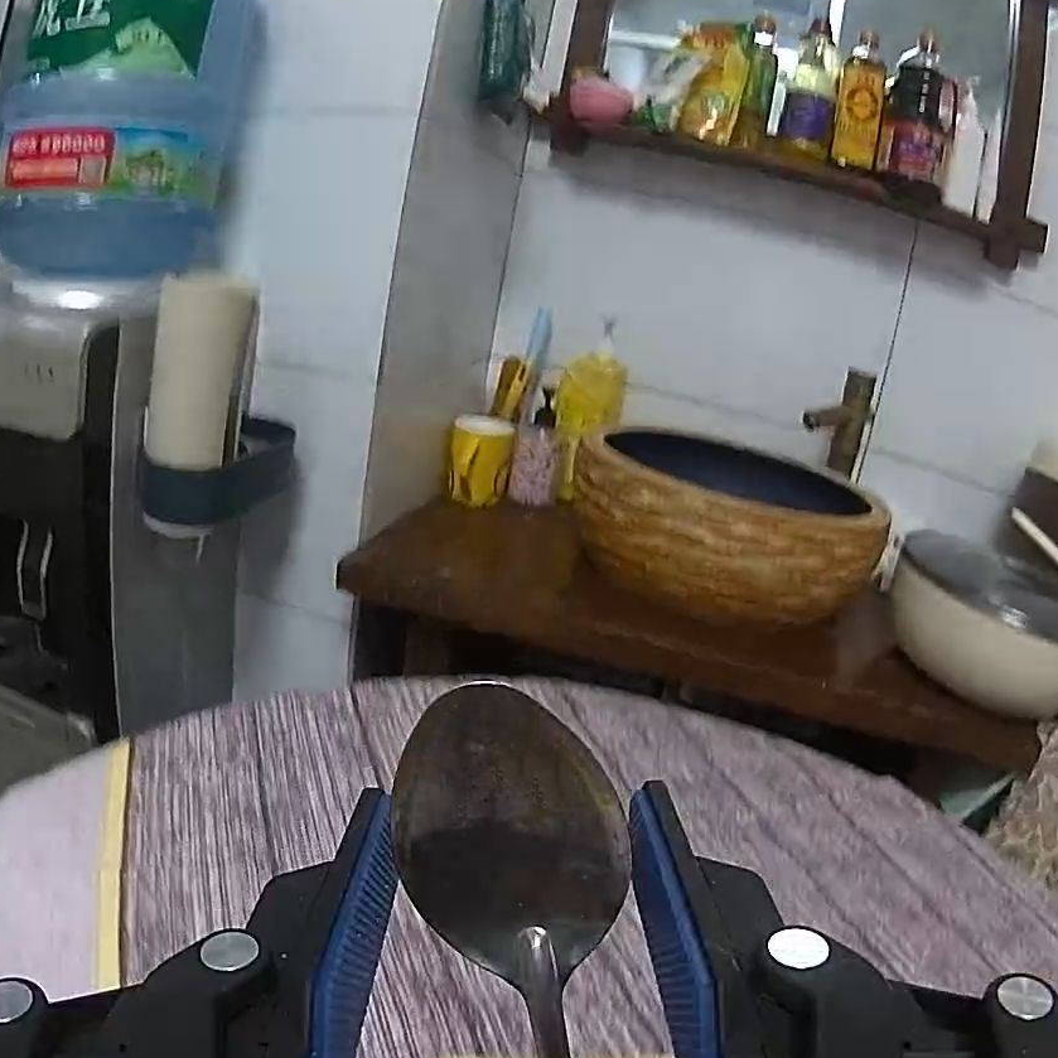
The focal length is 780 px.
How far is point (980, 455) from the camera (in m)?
1.00
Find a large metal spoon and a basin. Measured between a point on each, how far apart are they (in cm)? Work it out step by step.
Large metal spoon: at (512, 846), depth ≈ 10.6 cm
Basin: at (726, 531), depth ≈ 72.3 cm
Offset in the image plane ≈ 23.1 cm
Depth offset = 72.3 - 10.6 = 61.7 cm
Total distance = √(offset in the image plane² + depth offset²) = √(23.1² + 61.7²) = 65.9 cm
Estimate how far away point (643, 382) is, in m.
1.10
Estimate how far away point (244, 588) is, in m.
0.93
